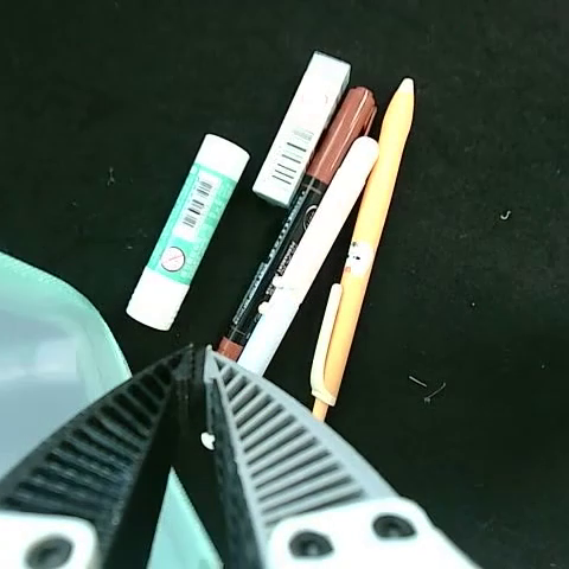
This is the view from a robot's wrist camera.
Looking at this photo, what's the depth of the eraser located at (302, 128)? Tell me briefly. About 0.225 metres from the camera.
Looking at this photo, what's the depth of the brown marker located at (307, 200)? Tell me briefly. About 0.225 metres from the camera.
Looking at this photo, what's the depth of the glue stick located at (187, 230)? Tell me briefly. About 0.224 metres from the camera.
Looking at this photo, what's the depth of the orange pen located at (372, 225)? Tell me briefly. About 0.221 metres from the camera.
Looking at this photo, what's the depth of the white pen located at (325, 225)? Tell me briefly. About 0.223 metres from the camera.
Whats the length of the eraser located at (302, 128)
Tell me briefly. I'd put the eraser located at (302, 128) at 0.065 metres.
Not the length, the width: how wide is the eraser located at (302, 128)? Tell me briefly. Roughly 0.017 metres.
